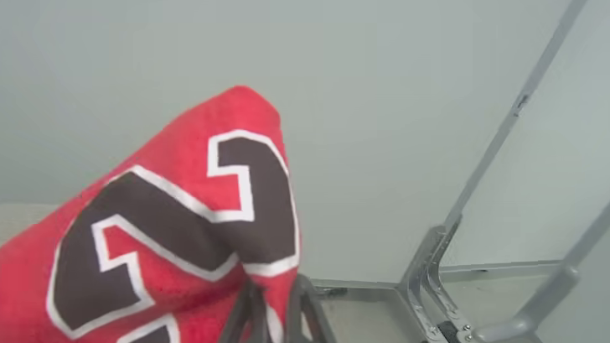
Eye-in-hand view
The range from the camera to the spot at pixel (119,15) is fifty-three centimetres.
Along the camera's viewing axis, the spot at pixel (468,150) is seventy-six centimetres out.
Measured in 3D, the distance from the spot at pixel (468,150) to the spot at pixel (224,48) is forty-five centimetres.
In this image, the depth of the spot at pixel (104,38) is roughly fifty-four centimetres.
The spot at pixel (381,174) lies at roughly seventy-five centimetres from the camera.
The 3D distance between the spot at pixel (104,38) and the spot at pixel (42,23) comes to seven centimetres.
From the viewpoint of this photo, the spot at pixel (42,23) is fifty-one centimetres away.
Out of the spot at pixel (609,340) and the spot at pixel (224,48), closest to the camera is the spot at pixel (224,48).
